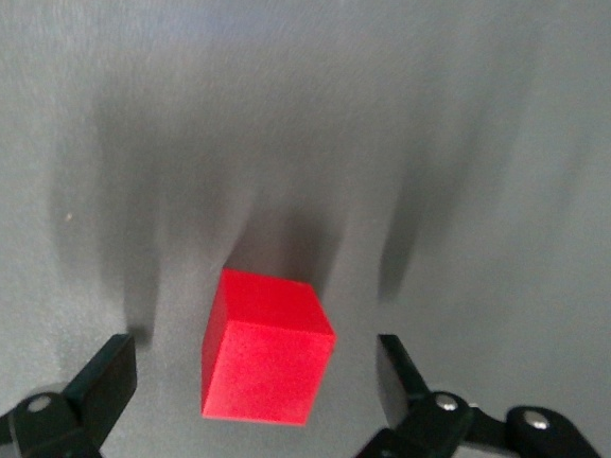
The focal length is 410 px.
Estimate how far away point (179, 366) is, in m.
0.159
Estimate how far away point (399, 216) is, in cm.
15.7
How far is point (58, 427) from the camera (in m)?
0.093
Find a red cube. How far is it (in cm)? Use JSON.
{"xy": [269, 336], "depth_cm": 12.1}
